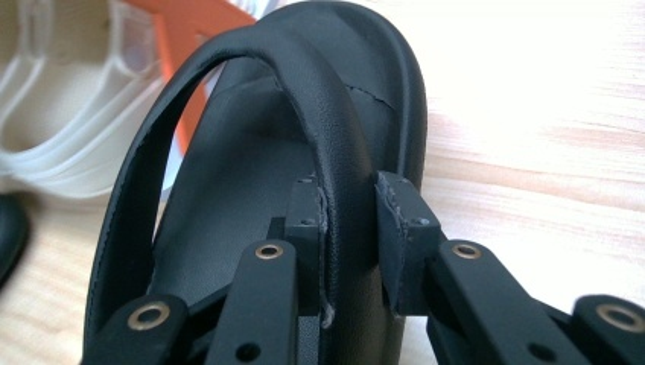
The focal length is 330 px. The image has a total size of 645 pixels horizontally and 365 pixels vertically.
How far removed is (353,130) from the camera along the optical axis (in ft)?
0.325

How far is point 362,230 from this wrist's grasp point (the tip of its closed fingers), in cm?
2.3

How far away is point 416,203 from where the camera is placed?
0.082 meters

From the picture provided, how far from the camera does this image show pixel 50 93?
0.236 m

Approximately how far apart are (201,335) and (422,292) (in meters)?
0.048

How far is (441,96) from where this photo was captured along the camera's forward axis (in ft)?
0.746

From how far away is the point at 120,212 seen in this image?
165 millimetres

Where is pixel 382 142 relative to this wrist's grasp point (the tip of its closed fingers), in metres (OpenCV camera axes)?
(0.017, -0.024, 0.031)

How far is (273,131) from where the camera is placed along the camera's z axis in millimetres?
173

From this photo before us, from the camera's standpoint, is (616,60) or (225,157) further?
(616,60)

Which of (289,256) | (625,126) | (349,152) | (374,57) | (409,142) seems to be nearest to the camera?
(289,256)

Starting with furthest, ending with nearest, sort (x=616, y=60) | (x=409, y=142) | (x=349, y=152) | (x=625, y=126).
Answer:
(x=616, y=60), (x=625, y=126), (x=409, y=142), (x=349, y=152)

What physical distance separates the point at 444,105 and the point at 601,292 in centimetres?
13.4

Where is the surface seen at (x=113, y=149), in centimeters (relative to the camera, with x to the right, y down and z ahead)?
(-13.6, -2.1, 21.4)

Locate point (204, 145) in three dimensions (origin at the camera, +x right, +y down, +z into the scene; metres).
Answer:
(-0.066, -0.021, 0.185)

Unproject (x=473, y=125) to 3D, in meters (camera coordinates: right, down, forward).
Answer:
(0.098, -0.036, 0.211)

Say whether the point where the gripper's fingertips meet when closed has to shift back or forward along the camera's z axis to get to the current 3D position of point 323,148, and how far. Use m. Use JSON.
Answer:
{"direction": "back", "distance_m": 0.019}

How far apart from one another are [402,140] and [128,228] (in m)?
0.143

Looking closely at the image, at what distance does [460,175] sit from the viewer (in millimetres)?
197

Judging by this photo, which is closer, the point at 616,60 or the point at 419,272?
the point at 419,272

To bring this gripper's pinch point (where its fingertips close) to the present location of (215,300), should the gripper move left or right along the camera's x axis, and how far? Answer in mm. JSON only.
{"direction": "left", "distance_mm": 30}

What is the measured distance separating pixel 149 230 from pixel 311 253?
0.446 feet

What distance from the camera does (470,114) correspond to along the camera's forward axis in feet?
0.707

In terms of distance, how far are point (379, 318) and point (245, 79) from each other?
0.147 m

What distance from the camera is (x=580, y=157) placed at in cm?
18.7

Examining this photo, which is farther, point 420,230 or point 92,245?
point 92,245

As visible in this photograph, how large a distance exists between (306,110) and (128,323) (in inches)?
2.75
